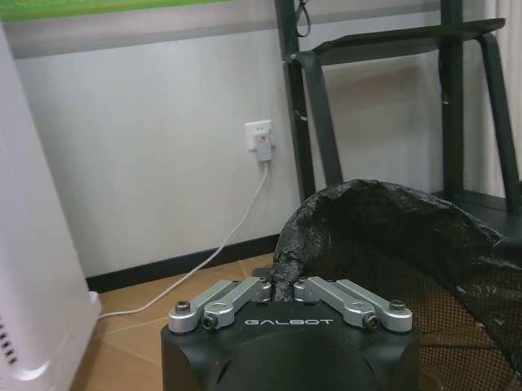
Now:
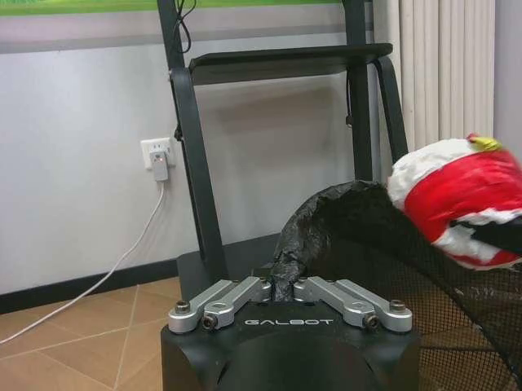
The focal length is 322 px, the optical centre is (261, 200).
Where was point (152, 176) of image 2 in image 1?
[255, 157]
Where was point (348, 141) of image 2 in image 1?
[432, 118]
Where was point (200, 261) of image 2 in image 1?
hidden
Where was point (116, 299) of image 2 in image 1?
[227, 272]
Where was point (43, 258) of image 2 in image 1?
[159, 235]
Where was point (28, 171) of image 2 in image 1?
[148, 155]
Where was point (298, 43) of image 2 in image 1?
[389, 24]
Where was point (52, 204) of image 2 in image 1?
[168, 185]
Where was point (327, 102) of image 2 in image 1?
[414, 81]
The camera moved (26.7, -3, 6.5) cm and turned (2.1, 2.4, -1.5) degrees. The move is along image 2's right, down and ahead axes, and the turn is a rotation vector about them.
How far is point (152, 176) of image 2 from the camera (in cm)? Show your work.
Same point in image 1: (255, 157)
Lens distortion: small
With the camera's turn undone = (255, 157) rotated by (-2.1, -2.4, 1.5) degrees = (243, 169)
Disparity in x = 243 - 152 = 91 px
Pixels from centre = 243 - 261 = -18 px
Depth = (focal length * move right - pixels from centre * move ahead) / disparity = (322 * 26.7 - (-18) * 6.5) / 91 = (8597.4 - (-117)) / 91 = 8714.4 / 91 = 95.8 cm
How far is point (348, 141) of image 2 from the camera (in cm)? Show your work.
Same point in image 1: (432, 118)
Lens distortion: small
With the camera's turn undone = (432, 118) rotated by (-2.1, -2.4, 1.5) degrees = (416, 136)
Disparity in x = 416 - 348 = 68 px
Pixels from centre = 416 - 261 = 155 px
Depth = (focal length * move right - pixels from centre * move ahead) / disparity = (322 * 26.7 - 155 * 6.5) / 68 = (8597.4 - 1007.5) / 68 = 7589.9 / 68 = 111.6 cm
